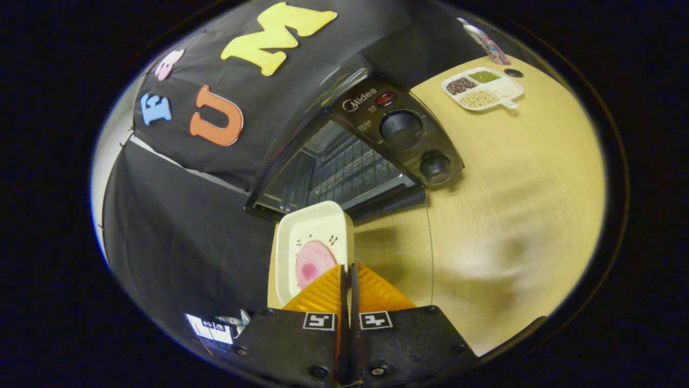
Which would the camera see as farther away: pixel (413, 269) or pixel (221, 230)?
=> Pixel (221, 230).
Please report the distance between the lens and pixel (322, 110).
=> About 12.9 cm.
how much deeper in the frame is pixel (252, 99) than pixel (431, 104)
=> About 16.3 cm.
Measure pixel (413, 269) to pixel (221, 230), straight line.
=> About 103.7 cm.
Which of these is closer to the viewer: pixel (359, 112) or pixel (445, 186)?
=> Pixel (359, 112).
